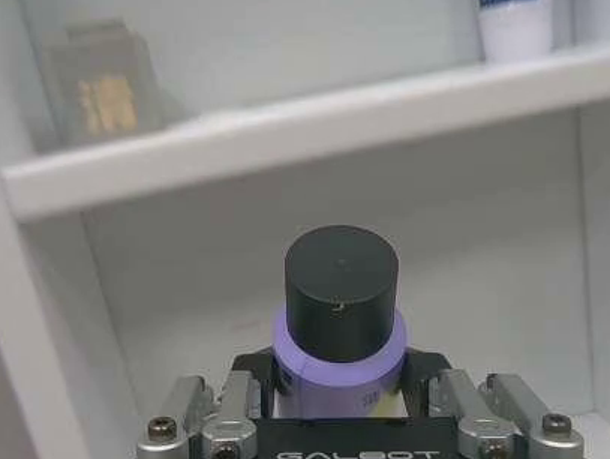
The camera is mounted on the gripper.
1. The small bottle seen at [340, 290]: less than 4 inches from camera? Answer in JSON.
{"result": false}
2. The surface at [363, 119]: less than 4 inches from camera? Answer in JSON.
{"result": false}
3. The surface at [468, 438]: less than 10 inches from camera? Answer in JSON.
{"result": true}
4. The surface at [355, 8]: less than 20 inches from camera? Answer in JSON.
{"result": true}
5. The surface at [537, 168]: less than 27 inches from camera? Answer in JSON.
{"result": true}
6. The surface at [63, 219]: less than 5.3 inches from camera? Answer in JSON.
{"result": false}
